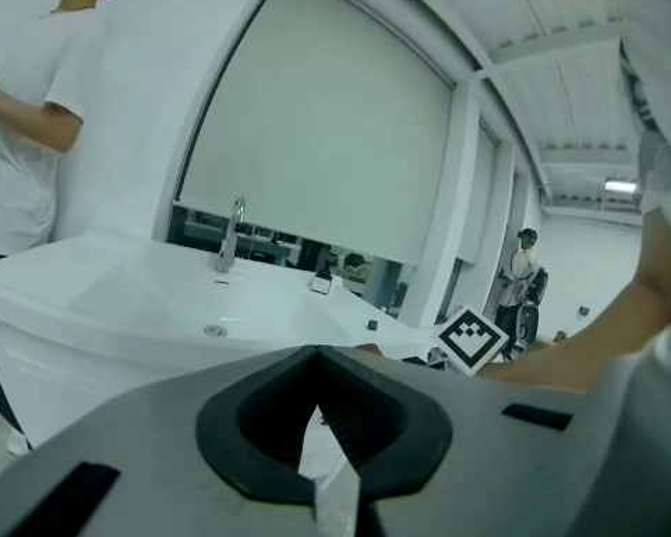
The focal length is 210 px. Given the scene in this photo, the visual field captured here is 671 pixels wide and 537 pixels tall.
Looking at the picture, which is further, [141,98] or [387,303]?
[387,303]

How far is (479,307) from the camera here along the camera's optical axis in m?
2.038

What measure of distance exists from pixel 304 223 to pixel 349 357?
93.1 centimetres

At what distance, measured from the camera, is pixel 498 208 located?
1973 millimetres

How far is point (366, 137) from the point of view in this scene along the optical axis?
104.2 centimetres

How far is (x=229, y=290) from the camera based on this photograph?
547mm

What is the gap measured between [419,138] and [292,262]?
1.283 m

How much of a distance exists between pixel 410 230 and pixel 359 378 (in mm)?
1427

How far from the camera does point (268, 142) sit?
80.3cm

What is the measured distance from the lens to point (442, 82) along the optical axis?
1.285 meters

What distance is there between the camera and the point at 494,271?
6.481 ft

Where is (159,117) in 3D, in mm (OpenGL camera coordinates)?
(-576, 492, -447)

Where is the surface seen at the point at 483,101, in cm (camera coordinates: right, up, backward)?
(142.8, 148.6, -140.0)

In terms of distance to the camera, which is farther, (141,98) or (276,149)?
(276,149)

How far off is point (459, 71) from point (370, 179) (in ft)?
4.519

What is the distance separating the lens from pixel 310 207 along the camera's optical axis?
38.40 inches

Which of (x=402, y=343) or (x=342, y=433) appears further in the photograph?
(x=402, y=343)
